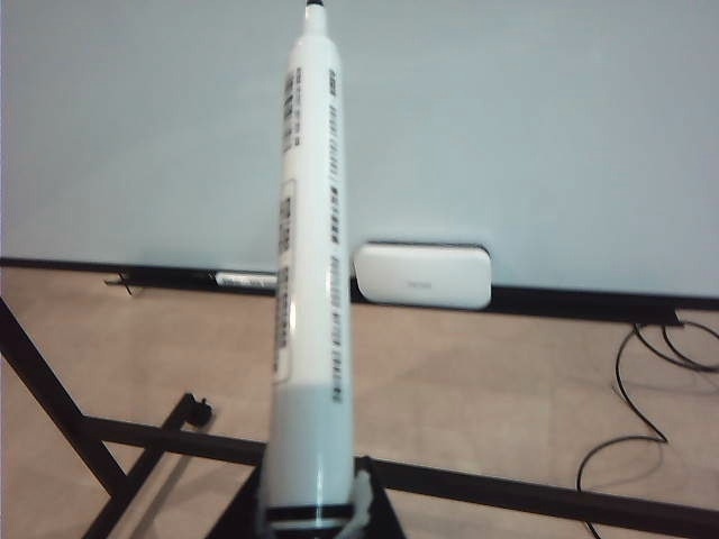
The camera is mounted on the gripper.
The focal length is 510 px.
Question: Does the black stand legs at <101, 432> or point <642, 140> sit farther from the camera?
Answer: Farther: the black stand legs at <101, 432>

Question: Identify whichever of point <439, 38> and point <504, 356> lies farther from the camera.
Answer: Point <504, 356> is more distant.

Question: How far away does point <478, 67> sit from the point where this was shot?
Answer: Roughly 37.9 cm.

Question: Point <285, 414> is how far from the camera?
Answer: Around 8.8 cm.

